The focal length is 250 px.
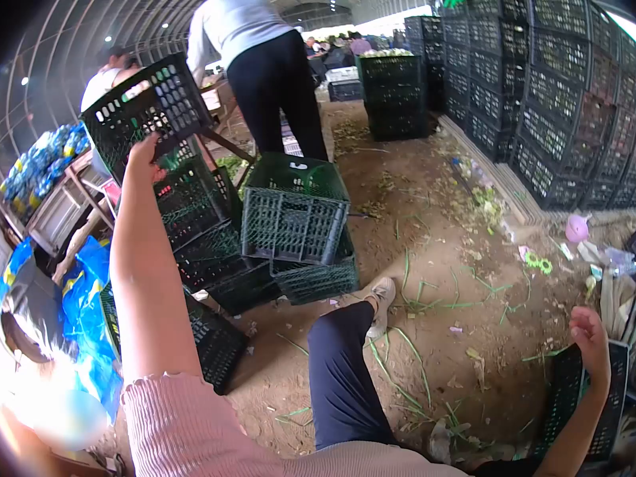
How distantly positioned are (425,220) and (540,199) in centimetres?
70.2

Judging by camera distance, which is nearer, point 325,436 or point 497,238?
point 325,436

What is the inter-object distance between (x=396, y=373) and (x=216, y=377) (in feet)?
2.185

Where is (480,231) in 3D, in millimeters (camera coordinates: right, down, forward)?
(810, -41, 1038)

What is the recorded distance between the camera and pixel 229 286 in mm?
913

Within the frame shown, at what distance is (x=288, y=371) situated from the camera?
2.688 ft

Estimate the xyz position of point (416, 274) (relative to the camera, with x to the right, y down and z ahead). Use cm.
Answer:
(41.0, 14.8, 96.8)

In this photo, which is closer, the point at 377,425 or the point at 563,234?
the point at 377,425

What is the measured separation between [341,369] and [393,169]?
1406 mm

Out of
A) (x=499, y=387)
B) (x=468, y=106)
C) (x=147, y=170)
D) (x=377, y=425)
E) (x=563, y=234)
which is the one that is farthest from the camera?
(x=468, y=106)

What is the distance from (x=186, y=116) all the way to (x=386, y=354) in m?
0.942

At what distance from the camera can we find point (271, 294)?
1.019m

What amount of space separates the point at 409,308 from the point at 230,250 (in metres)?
0.681

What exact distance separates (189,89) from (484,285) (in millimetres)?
1219

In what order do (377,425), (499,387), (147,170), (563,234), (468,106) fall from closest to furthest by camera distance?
(147,170) → (377,425) → (499,387) → (563,234) → (468,106)

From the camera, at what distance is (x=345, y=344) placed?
1.457 ft

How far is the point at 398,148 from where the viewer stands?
5.810 feet

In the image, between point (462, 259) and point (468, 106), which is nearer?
point (462, 259)

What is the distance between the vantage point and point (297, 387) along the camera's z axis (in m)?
0.766

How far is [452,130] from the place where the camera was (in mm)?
1588

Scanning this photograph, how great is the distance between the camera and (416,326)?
31.98 inches

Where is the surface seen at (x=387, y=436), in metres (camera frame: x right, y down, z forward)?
(0.143, 0.425, 0.386)

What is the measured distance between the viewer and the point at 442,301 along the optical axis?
84.6 centimetres
